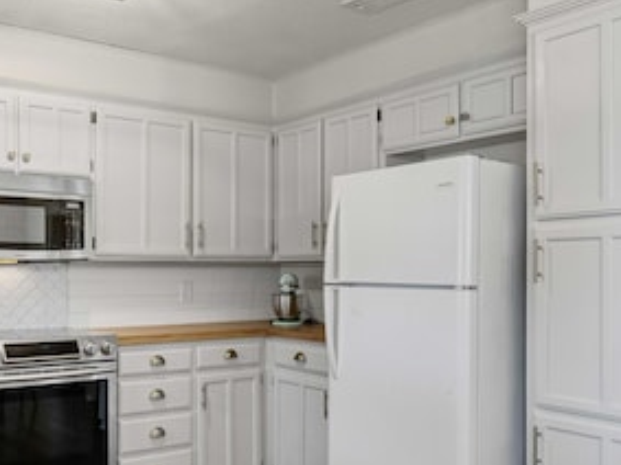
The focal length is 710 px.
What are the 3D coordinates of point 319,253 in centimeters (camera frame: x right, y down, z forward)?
(3, 13, 425)

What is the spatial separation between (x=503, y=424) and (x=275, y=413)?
1412 mm

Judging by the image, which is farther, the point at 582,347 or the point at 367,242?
the point at 367,242

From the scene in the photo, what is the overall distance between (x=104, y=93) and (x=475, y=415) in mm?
2536

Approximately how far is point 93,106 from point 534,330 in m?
2.42

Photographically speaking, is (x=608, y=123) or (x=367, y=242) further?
(x=367, y=242)

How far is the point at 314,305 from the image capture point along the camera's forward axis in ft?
15.2

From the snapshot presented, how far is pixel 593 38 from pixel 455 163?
617 mm

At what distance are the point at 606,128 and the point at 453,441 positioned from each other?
127 centimetres

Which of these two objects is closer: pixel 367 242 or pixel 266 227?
pixel 367 242

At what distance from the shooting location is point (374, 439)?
315cm

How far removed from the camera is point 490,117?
352 cm

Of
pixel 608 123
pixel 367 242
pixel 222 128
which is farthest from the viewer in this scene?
pixel 222 128

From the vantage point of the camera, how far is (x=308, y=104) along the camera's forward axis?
454 centimetres

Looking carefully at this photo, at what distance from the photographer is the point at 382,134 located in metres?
3.99

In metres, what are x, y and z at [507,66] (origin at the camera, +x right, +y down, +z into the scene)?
(0.87, -0.74, 3.47)

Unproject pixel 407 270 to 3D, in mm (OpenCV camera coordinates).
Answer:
(380, 163, 3040)

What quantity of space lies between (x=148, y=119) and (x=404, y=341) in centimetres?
194

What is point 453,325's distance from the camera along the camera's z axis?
9.42ft

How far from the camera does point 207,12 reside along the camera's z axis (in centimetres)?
353

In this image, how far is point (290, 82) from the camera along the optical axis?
15.4 ft

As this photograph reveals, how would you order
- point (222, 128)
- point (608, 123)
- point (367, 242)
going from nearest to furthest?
point (608, 123)
point (367, 242)
point (222, 128)

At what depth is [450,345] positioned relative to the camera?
288cm
